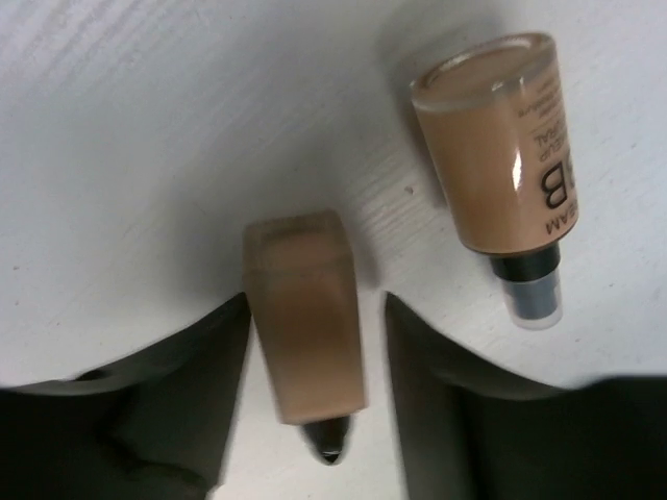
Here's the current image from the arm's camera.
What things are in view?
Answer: I can see a square bottle and a round bottle of tan liquid makeup on a pale surface, along with my dark gripper fingers.
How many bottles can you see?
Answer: There are two bottles.
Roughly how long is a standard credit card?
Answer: About 8.6 centimetres
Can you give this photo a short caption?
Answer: Gripper reaching for makeup bottles
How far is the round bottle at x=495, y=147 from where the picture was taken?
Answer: 101 mm.
